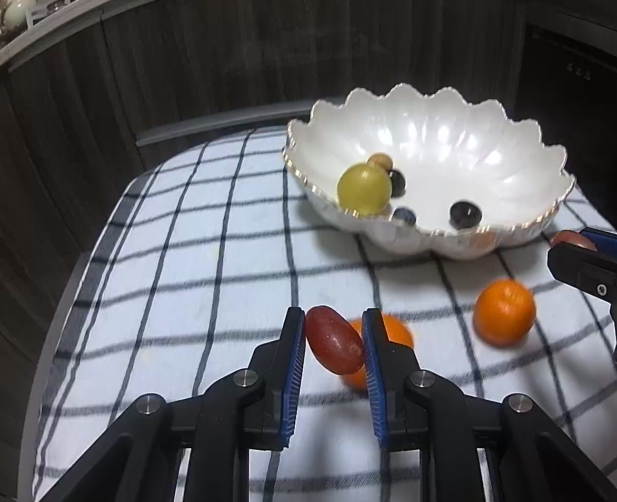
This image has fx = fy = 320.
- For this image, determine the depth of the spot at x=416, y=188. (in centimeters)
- around 31.8 cm
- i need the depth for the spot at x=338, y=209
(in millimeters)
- around 221 mm
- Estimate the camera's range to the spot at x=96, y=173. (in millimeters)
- around 738 mm
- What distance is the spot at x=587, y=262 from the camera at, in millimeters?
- around 97 mm
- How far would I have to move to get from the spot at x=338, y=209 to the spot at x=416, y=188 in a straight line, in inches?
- around 5.4 in
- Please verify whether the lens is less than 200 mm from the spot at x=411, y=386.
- yep
